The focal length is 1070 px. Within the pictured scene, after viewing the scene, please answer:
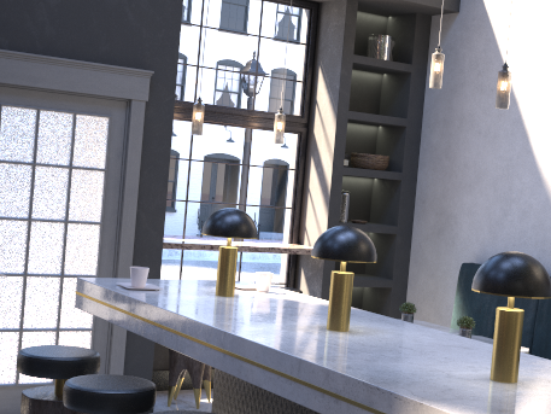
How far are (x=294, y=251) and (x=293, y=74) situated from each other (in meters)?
1.40

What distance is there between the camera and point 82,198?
679 centimetres

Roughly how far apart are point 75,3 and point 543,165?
321 cm

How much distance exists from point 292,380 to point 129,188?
3.51 m

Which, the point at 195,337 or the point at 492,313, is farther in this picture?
the point at 492,313

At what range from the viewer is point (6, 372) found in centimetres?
663

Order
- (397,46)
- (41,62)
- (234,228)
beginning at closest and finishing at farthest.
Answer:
(234,228) → (41,62) → (397,46)

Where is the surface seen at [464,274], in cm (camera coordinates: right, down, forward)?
(136, 49, 759)

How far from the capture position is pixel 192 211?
7977mm

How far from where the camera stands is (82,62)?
6.66 m

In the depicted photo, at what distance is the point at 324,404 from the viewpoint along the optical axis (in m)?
3.39

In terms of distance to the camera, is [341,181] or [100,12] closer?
[100,12]

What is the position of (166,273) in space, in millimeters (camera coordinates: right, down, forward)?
(-778, 482, 7916)

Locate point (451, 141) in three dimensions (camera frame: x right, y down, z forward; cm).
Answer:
(134, -50, 809)

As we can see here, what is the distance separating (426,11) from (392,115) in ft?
2.85

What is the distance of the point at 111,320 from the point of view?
197 inches

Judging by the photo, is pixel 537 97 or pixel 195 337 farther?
pixel 537 97

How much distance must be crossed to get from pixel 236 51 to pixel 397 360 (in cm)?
479

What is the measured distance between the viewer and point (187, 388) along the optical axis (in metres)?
8.02

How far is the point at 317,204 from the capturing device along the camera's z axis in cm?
820

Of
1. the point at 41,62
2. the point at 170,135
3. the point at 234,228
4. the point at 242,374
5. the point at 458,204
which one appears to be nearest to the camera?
the point at 242,374

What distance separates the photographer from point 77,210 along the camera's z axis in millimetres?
6777

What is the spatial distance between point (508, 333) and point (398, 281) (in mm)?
5100
